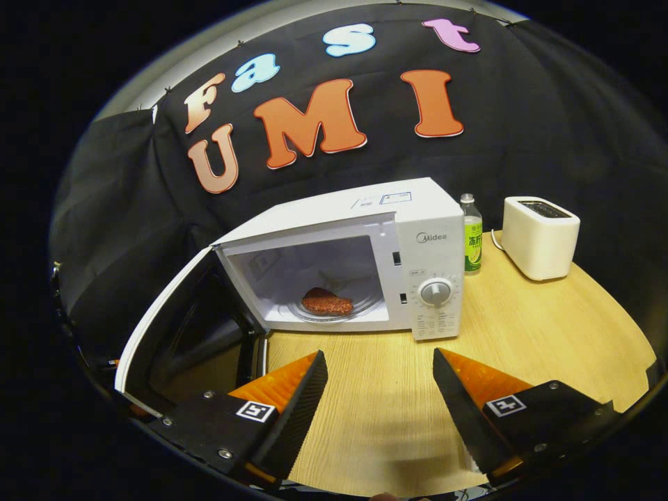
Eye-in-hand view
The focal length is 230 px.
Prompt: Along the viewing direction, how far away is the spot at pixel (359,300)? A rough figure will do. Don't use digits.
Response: fifteen inches

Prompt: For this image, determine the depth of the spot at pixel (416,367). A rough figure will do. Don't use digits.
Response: ten inches

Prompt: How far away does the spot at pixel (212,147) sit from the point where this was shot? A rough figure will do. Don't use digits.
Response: twenty-five inches

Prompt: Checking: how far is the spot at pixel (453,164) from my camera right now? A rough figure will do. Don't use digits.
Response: twenty inches

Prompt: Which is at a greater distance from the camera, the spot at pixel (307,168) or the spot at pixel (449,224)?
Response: the spot at pixel (307,168)

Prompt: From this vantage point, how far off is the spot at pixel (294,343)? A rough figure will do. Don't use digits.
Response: fourteen inches

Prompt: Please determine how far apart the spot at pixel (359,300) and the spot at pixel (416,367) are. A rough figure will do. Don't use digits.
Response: seven inches

